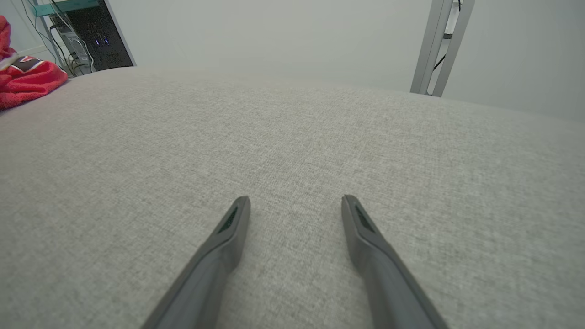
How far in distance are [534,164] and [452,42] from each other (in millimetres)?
423

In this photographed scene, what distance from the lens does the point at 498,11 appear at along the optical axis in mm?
358

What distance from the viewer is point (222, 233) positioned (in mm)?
81

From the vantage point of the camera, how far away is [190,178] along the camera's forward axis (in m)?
0.131

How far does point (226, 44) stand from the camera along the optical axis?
2.077ft

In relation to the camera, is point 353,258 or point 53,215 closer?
point 353,258

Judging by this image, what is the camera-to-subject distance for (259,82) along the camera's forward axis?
26.7 centimetres

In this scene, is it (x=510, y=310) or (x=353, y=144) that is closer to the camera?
(x=510, y=310)

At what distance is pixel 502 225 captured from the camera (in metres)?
0.095

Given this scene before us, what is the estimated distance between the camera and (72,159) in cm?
15.7

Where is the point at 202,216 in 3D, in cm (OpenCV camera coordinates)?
(-4.3, 1.7, 10.9)

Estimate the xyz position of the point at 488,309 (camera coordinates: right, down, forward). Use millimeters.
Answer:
(65, 43, 72)

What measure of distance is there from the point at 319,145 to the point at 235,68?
2.058 ft

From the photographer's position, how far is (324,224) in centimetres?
10.0

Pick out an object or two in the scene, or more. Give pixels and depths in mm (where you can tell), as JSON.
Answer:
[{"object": "garment", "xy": [25, 78]}, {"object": "grey metal post", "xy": [435, 46], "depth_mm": 432}]

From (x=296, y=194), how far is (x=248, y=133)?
0.077 m

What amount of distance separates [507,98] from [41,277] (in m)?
0.659

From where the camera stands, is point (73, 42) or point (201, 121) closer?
point (201, 121)
